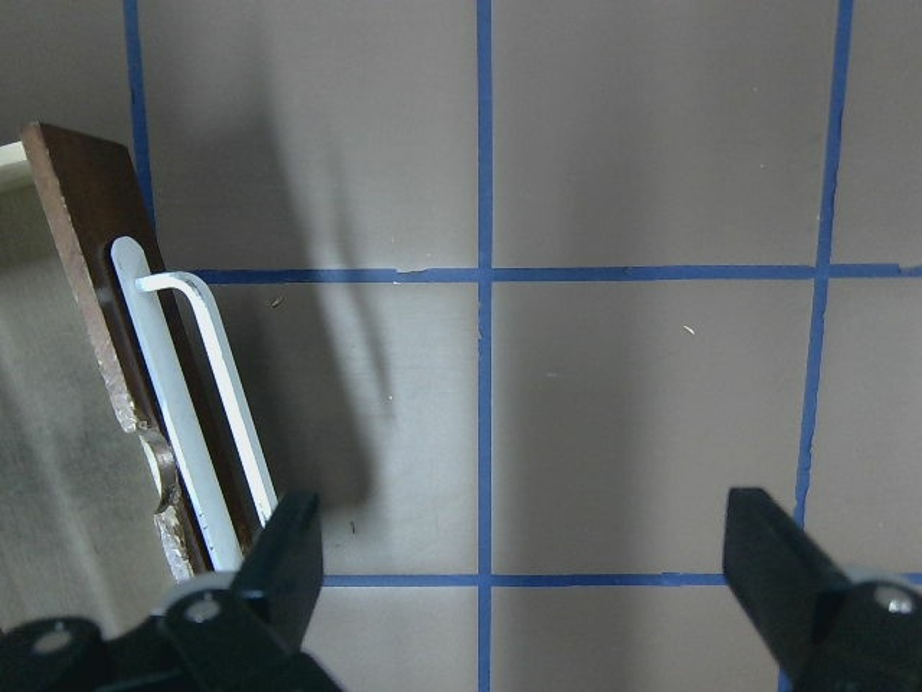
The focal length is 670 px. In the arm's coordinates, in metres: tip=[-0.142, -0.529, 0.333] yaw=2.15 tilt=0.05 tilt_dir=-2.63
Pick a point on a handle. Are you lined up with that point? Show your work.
Handle: at (229, 381)
Going straight down, the gripper lands at: (497, 327)
Offset right in the image ~ -0.136 m
Offset up in the image ~ -0.005 m
Image right, in the arm's axes = (cos(yaw), sin(yaw)) = (cos(2.15), sin(2.15)) = (-0.547, 0.837)
Image up, in the arm's axes = (-sin(yaw), cos(yaw)) = (-0.837, -0.547)
Move = offset right * image right + offset up * image up = -0.136 * (-0.547, 0.837) + (-0.005) * (-0.837, -0.547) = (0.079, -0.111) m
Target = tip + move = (-0.142, -0.529) + (0.079, -0.111) = (-0.063, -0.640) m
Length of the move = sqrt(0.079**2 + (-0.111)**2) = 0.136 m
Lined up (within 0.02 m)? 0.136 >= 0.02, so no
